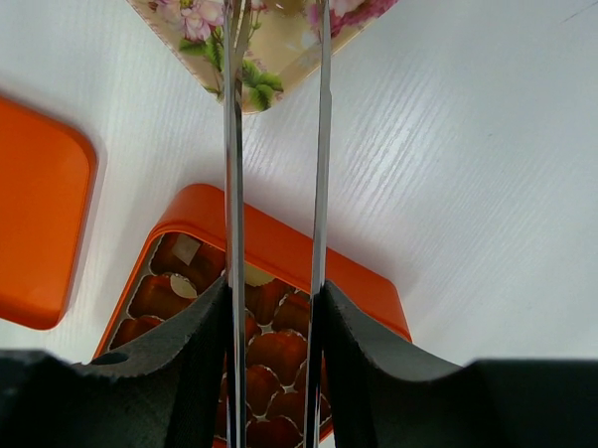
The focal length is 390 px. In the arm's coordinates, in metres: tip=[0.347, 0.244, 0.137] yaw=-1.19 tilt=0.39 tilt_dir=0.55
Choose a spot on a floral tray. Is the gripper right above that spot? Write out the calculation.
Floral tray: pixel (283, 54)
Going straight down, the gripper lands at: (290, 179)
Offset right in the image ≈ -0.004 m
Offset up in the image ≈ 0.075 m
Image right, in the arm's axes = (cos(yaw), sin(yaw)) = (cos(-1.19), sin(-1.19)) = (0.372, -0.928)
Image up, in the arm's axes = (-sin(yaw), cos(yaw)) = (0.928, 0.372)
Move = offset right * image right + offset up * image up = -0.004 * (0.372, -0.928) + 0.075 * (0.928, 0.372) = (0.068, 0.032) m
Goal = tip + move = (0.347, 0.244) + (0.068, 0.032) = (0.415, 0.276) m
Length of the move = sqrt(0.068^2 + 0.032^2) = 0.075 m
Lined up (within 0.02 m)? 0.075 >= 0.02, so no
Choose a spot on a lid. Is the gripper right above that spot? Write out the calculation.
Lid: pixel (29, 164)
Going straight down, the gripper lands at: (290, 179)
Offset right in the image ≈ -0.175 m
Offset up in the image ≈ 0.007 m
Image right, in the arm's axes = (cos(yaw), sin(yaw)) = (cos(-1.19), sin(-1.19)) = (0.372, -0.928)
Image up, in the arm's axes = (-sin(yaw), cos(yaw)) = (0.928, 0.372)
Move = offset right * image right + offset up * image up = -0.175 * (0.372, -0.928) + 0.007 * (0.928, 0.372) = (-0.059, 0.165) m
Goal = tip + move = (0.347, 0.244) + (-0.059, 0.165) = (0.288, 0.409) m
Length of the move = sqrt((-0.059)^2 + 0.165^2) = 0.175 m
Lined up (within 0.02 m)? 0.175 >= 0.02, so no
